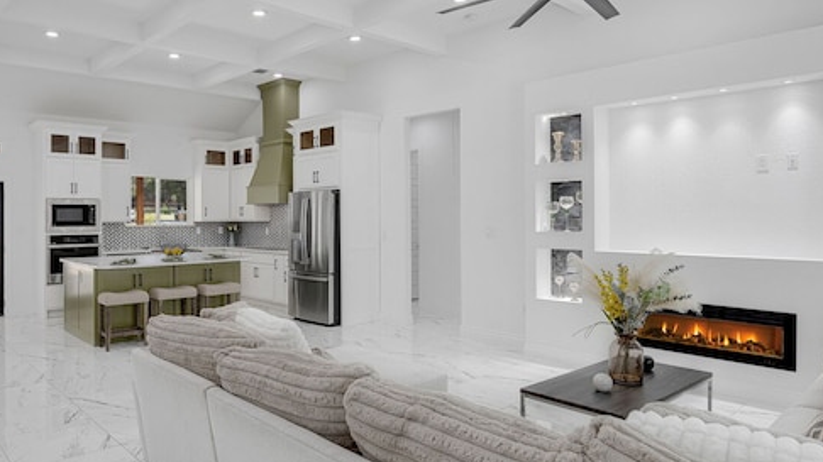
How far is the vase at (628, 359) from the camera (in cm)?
346.9
